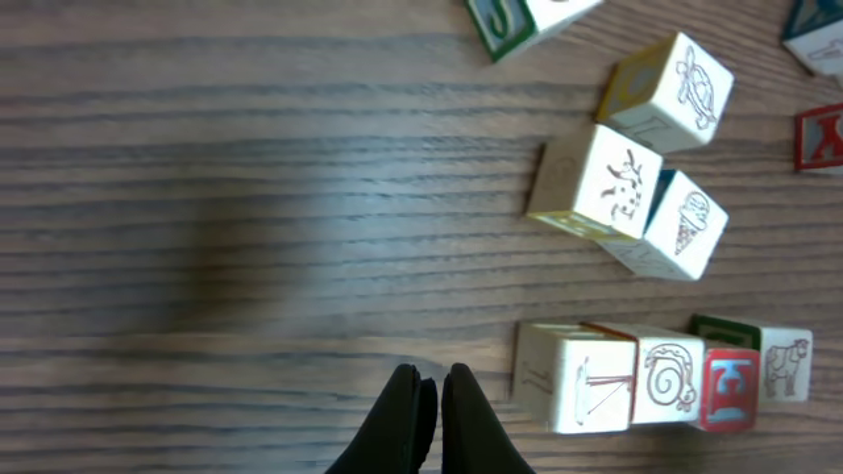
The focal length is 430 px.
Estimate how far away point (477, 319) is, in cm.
15.8
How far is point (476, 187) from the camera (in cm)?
15.7
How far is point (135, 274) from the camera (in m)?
0.123
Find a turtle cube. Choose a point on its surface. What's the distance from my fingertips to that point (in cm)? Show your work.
Where the fingertips would meet: at (418, 389), depth ≈ 9.5 cm
Turtle cube: at (672, 86), depth ≈ 14.8 cm
Ahead = object depth - fingertip depth = 14.8 - 9.5 = 5.3 cm
Right of the fingertips ≈ 8.8 cm
Down from the fingertips ≈ -8.7 cm
Distance = √(ahead² + right² + down²) = √(5.3² + 8.8² + (-8.7)²) = 13.5 cm
